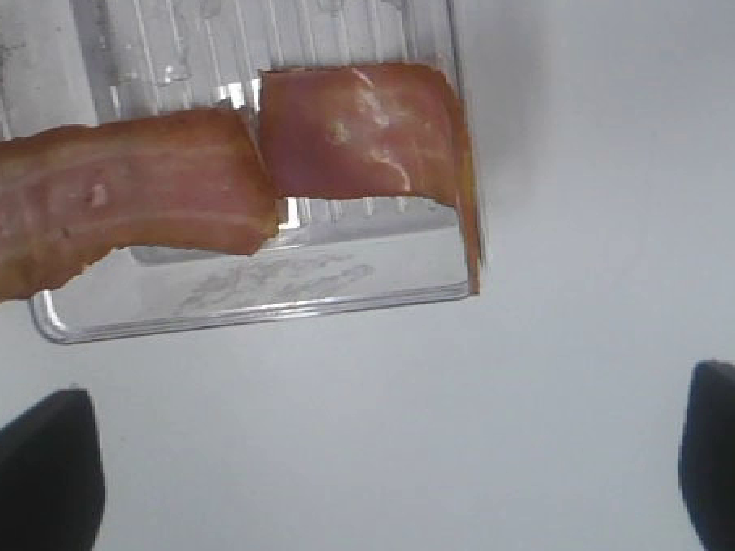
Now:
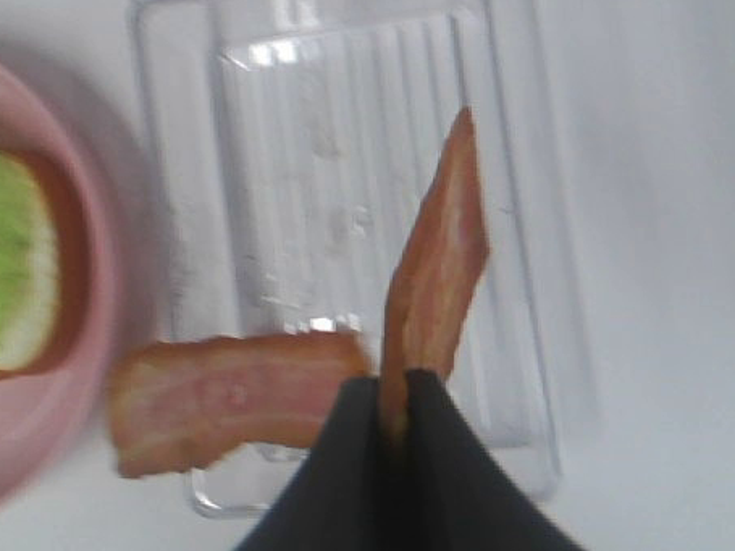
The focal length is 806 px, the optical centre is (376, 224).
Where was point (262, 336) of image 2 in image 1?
[122, 123]
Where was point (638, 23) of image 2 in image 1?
out of view
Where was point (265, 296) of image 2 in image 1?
[126, 72]
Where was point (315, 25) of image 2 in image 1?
out of view
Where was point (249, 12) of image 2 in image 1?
out of view
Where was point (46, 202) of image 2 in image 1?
out of view
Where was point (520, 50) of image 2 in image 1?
out of view
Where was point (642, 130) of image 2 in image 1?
out of view
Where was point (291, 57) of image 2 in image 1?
out of view
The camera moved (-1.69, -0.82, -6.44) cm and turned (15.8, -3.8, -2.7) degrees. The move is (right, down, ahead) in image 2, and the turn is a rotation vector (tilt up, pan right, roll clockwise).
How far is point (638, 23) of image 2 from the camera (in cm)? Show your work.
In image 1: out of view, so can't triangulate
Estimated depth ≈ 30.4 cm
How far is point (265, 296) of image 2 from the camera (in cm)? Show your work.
In image 1: (126, 72)
Lens distortion: small
Corrected for the turn = (126, 72) rotated by (-15.8, 3.8, 2.7) degrees = (189, 287)
Parallax in x = 189 - 265 = -76 px
Pixels from centre = 189 - 376 = -187 px
Depth = (focal length · move right - pixels from centre · move ahead) / parallax = (806 · (-1.69) - (-187) · (-6.44)) / (-76) = (-1362.14 - 1204.28) / (-76) = -2566.42 / (-76) = 33.8 cm
